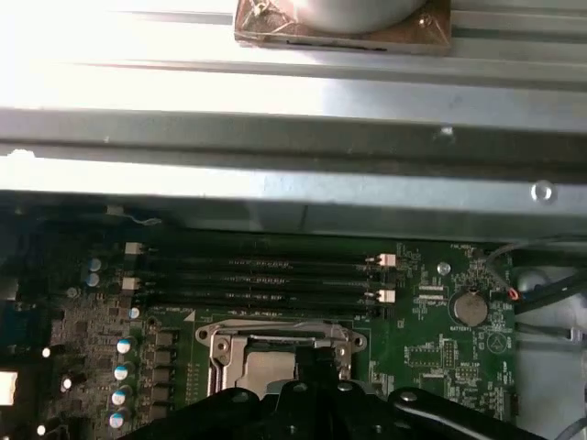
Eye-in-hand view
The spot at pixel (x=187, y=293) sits 22.2 cm from the camera.
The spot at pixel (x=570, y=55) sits 27.1 cm from the camera.
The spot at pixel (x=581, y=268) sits 23.9 cm from the camera.
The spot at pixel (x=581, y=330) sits 23.4 cm from the camera.
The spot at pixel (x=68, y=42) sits 27.0 cm from the camera.
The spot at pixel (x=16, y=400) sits 19.0 cm from the camera.
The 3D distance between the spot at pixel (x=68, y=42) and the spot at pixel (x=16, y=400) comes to 24.4 cm.
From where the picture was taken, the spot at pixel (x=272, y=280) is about 22.2 cm away.
